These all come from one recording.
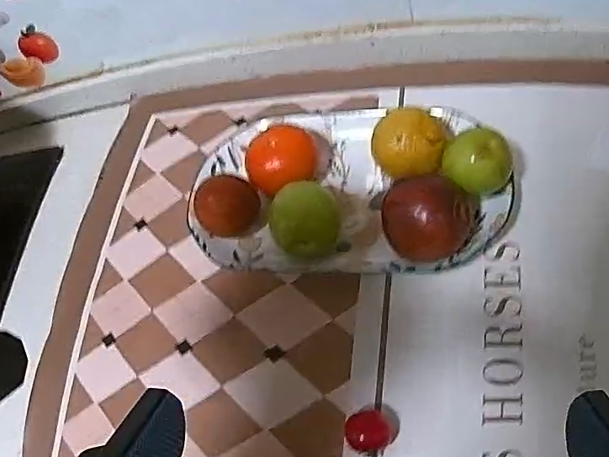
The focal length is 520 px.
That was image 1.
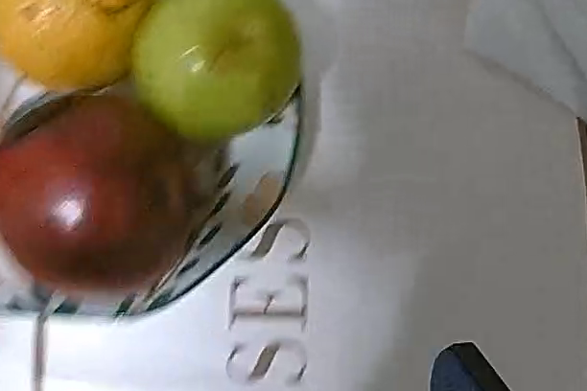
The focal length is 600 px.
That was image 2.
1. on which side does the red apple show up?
left
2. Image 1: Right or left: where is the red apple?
right
